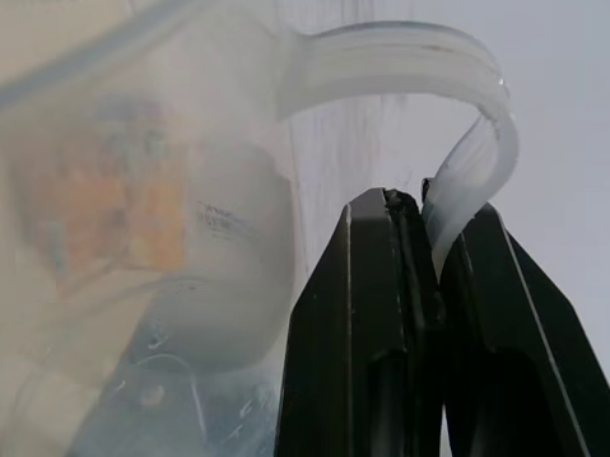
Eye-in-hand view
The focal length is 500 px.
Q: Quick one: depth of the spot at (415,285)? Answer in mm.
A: 66 millimeters
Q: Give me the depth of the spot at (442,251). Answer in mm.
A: 68 millimeters
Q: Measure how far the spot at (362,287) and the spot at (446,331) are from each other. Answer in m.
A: 0.012 meters
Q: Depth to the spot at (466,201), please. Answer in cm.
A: 6.7 centimeters
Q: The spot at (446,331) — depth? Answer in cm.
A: 6.4 centimeters
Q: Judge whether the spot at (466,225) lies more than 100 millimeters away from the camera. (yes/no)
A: No
